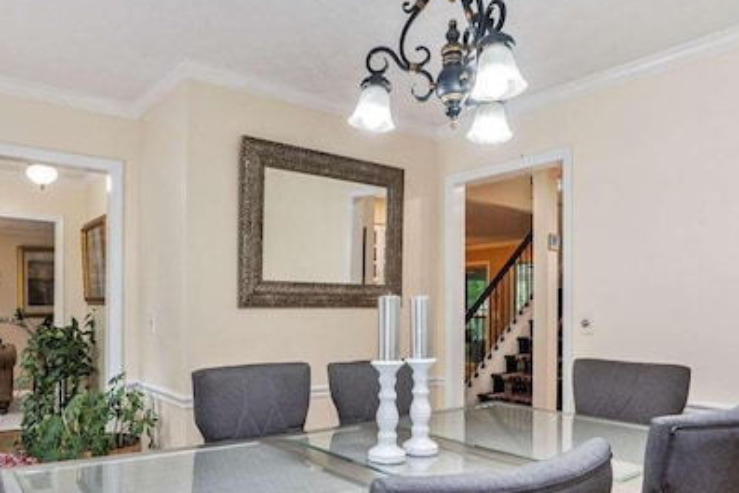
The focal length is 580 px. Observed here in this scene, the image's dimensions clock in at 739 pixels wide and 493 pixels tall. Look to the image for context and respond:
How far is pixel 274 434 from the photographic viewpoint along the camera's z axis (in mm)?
2256

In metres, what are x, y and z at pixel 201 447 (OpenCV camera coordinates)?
(-0.57, 0.69, 1.88)

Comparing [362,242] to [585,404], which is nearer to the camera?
[585,404]

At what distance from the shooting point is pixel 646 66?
3.09m

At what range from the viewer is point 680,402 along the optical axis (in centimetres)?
234

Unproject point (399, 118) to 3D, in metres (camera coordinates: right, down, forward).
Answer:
(0.19, -0.83, 3.91)

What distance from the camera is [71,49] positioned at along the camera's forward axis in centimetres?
286

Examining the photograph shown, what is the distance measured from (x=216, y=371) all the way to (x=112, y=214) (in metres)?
1.89

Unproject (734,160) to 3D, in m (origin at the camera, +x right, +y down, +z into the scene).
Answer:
(1.66, -0.38, 2.78)

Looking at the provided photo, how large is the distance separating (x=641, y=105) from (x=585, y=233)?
70 centimetres

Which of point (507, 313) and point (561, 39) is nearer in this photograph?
point (561, 39)

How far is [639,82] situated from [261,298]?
2.30 meters

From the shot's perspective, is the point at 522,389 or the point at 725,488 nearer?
the point at 725,488

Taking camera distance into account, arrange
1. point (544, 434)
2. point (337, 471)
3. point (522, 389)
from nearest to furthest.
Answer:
point (337, 471) < point (544, 434) < point (522, 389)

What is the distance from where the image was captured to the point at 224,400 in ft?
7.11

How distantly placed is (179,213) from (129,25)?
0.93m

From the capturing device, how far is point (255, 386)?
89.4 inches

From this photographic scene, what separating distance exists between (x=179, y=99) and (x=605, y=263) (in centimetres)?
247

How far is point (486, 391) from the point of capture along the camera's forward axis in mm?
6226

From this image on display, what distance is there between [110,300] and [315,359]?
4.52 ft

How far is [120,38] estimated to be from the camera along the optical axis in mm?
2772

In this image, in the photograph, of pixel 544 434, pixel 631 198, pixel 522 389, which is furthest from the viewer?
pixel 522 389

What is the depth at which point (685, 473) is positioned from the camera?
117 cm
